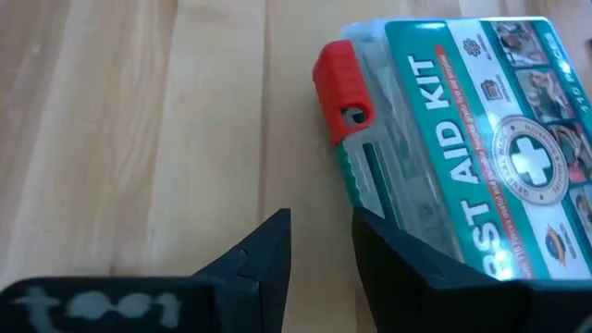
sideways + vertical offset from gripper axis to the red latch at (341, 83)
0.3 in to the right, 1.8 in up
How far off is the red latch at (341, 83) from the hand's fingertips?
2.1 in
